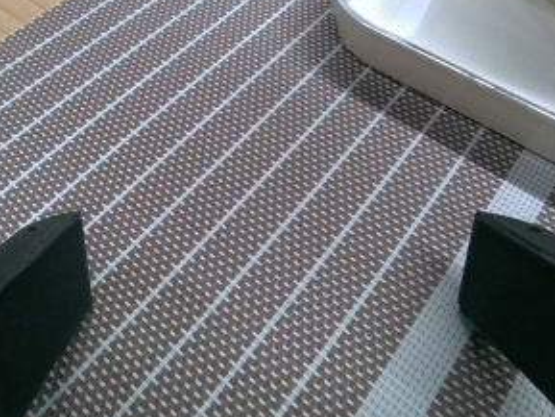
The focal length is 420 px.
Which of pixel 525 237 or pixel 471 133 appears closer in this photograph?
pixel 525 237

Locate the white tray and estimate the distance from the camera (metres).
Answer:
(504, 64), 0.137 metres

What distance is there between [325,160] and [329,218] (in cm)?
1.8

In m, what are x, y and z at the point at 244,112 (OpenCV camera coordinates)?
(-0.010, -0.029, 0.124)

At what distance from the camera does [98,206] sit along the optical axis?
106 mm

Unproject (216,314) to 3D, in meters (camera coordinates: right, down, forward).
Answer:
(-0.014, 0.024, 0.095)

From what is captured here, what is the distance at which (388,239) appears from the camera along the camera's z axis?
0.354ft

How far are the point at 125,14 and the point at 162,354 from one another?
0.380 ft

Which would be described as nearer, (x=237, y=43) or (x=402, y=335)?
(x=402, y=335)

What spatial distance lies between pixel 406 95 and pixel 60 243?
0.348 feet

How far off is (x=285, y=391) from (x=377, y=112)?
82mm

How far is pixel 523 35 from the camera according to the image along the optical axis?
14.3cm

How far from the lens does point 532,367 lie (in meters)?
0.074

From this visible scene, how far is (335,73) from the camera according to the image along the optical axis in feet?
0.437

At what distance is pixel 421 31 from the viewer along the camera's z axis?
0.464 ft

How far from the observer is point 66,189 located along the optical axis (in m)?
0.107

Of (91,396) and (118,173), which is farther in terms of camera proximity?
(118,173)

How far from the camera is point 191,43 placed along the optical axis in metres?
0.136
